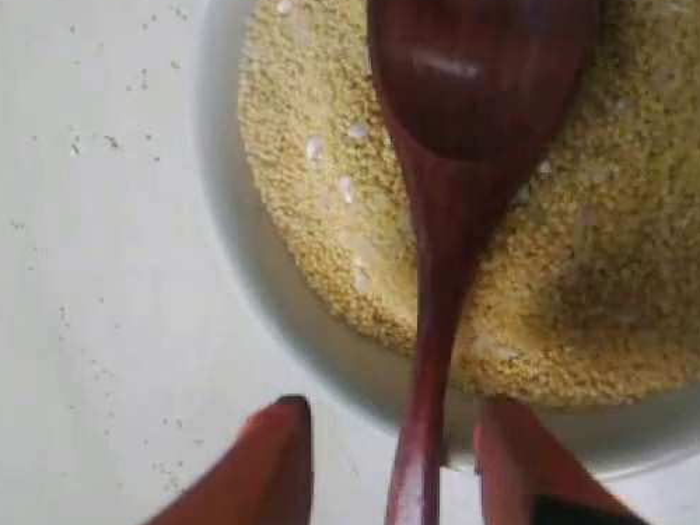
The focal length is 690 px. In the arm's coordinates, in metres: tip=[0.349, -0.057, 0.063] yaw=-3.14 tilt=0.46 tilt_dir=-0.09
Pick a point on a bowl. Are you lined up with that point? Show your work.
Bowl: pixel (648, 433)
Spot straight below the gripper: (429, 413)
Offset right in the image ~ 0.037 m
Offset up in the image ~ 0.001 m
Image right, in the arm's axes = (cos(yaw), sin(yaw)) = (cos(-3.14), sin(-3.14)) = (-1.000, -0.002)
Image up, in the arm's axes = (-sin(yaw), cos(yaw)) = (0.002, -1.000)
Move = offset right * image right + offset up * image up = 0.037 * (-1.000, -0.002) + 0.001 * (0.002, -1.000) = (-0.037, -0.001) m
Goal = tip + move = (0.349, -0.057) + (-0.037, -0.001) = (0.312, -0.058) m
Distance to move = sqrt((-0.037)**2 + (-0.001)**2) = 0.037 m
Lined up (within 0.02 m)? 0.037 >= 0.02, so no
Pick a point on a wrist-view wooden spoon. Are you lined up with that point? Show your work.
Wrist-view wooden spoon: pixel (480, 41)
Spot straight below the gripper: (429, 413)
Offset right in the image ~ 0.005 m
Offset up in the image ~ 0.066 m
Image right, in the arm's axes = (cos(yaw), sin(yaw)) = (cos(-3.14), sin(-3.14)) = (-1.000, -0.002)
Image up, in the arm's axes = (-sin(yaw), cos(yaw)) = (0.002, -1.000)
Move = offset right * image right + offset up * image up = 0.005 * (-1.000, -0.002) + 0.066 * (0.002, -1.000) = (-0.005, -0.066) m
Goal = tip + move = (0.349, -0.057) + (-0.005, -0.066) = (0.344, -0.123) m
Distance to move = sqrt((-0.005)**2 + (-0.066)**2) = 0.066 m
Lined up (within 0.02 m)? 0.066 >= 0.02, so no
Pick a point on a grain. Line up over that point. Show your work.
Grain: pixel (664, 237)
Spot straight below the gripper: (429, 413)
Offset right in the image ~ 0.035 m
Offset up in the image ~ 0.035 m
Image right, in the arm's axes = (cos(yaw), sin(yaw)) = (cos(-3.14), sin(-3.14)) = (-1.000, -0.002)
Image up, in the arm's axes = (-sin(yaw), cos(yaw)) = (0.002, -1.000)
Move = offset right * image right + offset up * image up = 0.035 * (-1.000, -0.002) + 0.035 * (0.002, -1.000) = (-0.035, -0.035) m
Goal = tip + move = (0.349, -0.057) + (-0.035, -0.035) = (0.314, -0.092) m
Distance to move = sqrt((-0.035)**2 + (-0.035)**2) = 0.049 m
Already lined up (within 0.02 m)? 0.049 >= 0.02, so no
